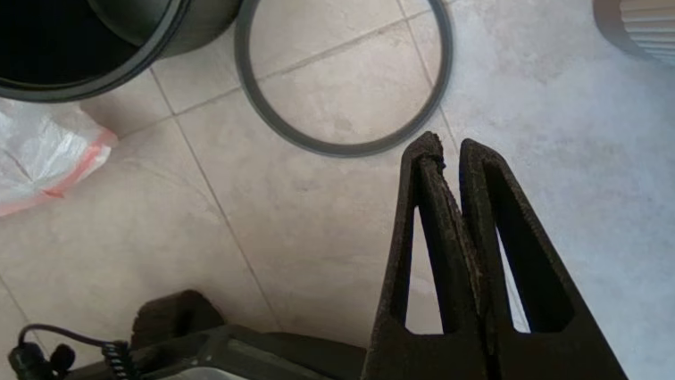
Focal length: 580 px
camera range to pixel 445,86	69.4 cm.
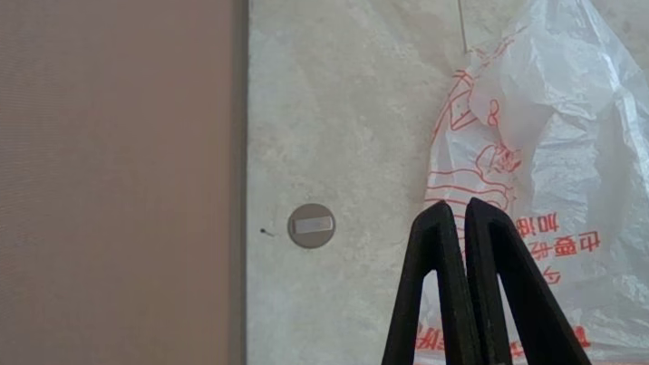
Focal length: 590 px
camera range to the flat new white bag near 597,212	58.9 cm.
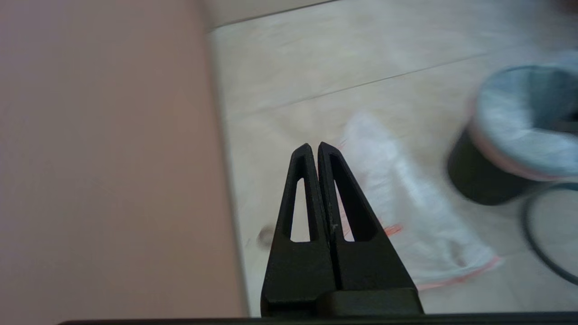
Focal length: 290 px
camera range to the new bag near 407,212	64.5 cm.
